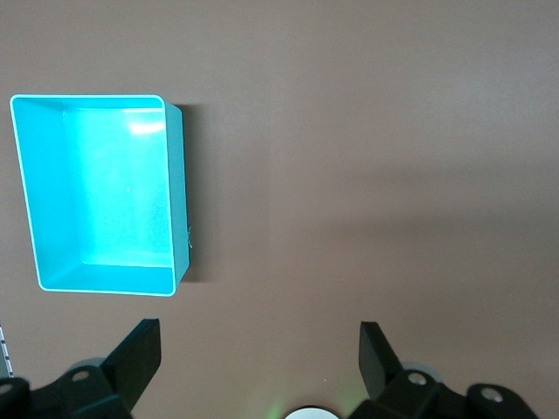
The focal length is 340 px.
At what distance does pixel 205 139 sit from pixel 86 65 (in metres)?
0.24

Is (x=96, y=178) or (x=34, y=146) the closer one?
(x=34, y=146)

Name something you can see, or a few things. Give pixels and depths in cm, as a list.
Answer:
- bin [100, 193]: 64.0 cm

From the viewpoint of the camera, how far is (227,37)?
56.5 centimetres

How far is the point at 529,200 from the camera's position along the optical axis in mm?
592

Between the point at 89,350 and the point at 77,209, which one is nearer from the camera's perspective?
the point at 77,209

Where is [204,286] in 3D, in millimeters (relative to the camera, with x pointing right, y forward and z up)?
(-153, 667, -145)

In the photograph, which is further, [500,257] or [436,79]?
[500,257]

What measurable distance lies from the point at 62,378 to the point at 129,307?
64.8 cm

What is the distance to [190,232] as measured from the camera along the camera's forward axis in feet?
2.11

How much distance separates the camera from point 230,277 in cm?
65.9

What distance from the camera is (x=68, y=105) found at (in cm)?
58.3

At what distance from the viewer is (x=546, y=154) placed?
574 millimetres

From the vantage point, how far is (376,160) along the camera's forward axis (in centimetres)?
59.3

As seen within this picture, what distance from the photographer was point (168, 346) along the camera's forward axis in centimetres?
70.2

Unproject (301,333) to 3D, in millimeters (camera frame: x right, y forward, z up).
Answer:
(39, 676, -240)

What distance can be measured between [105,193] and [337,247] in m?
0.45

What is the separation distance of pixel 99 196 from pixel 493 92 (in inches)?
28.59
